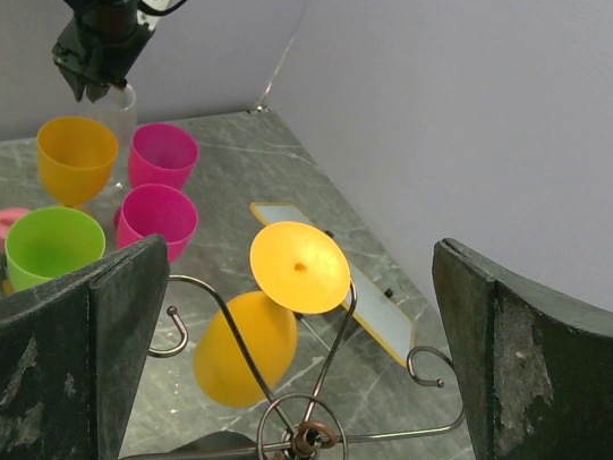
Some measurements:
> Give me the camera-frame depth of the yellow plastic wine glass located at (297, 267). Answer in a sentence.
The yellow plastic wine glass located at (297, 267) lies at roughly 12.5 in from the camera.
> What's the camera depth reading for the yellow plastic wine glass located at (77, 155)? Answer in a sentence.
From the look of it, the yellow plastic wine glass located at (77, 155) is 21.9 in from the camera.
